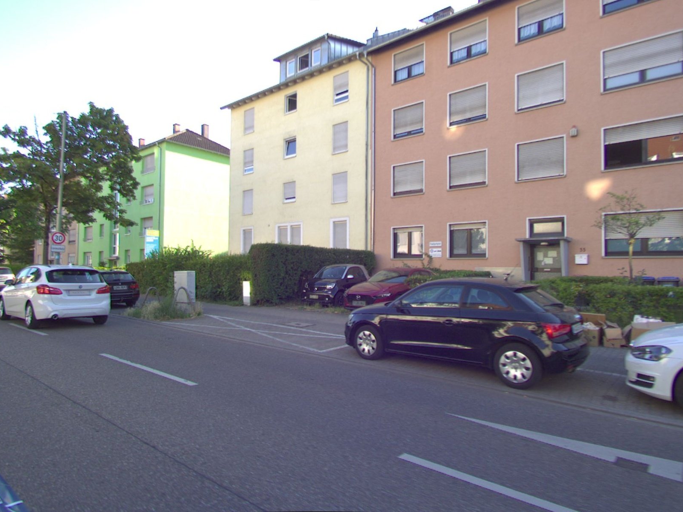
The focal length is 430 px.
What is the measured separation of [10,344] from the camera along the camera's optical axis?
7.81m

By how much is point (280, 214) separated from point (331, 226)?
4187 mm

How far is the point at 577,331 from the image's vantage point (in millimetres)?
5870

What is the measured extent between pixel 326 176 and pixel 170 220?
17.7 m

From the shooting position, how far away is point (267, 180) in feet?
88.1

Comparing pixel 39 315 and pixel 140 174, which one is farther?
pixel 140 174

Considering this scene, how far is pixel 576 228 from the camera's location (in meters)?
16.1

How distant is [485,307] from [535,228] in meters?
12.6

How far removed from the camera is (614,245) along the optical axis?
51.1 feet

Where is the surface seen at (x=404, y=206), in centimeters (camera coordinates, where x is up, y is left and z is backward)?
(231, -295, -2059)

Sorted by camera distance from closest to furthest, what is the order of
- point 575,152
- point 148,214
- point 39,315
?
1. point 39,315
2. point 575,152
3. point 148,214

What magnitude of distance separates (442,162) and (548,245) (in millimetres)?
5650

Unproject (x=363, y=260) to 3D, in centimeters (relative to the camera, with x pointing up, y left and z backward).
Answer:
(-22, -99, -2016)

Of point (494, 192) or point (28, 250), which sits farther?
point (28, 250)

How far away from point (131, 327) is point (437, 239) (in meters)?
13.4

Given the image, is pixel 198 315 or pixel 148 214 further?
pixel 148 214

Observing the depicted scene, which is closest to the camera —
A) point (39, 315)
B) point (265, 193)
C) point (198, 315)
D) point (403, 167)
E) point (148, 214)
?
point (39, 315)

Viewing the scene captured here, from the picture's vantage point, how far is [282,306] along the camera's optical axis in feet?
50.7

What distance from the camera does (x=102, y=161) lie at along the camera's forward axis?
2150 centimetres

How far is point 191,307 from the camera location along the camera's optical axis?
13.2 meters

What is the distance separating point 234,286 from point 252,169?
43.0 ft

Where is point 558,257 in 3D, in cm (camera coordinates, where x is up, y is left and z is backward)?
(-7, -819, -1662)

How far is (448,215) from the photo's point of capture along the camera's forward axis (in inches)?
754
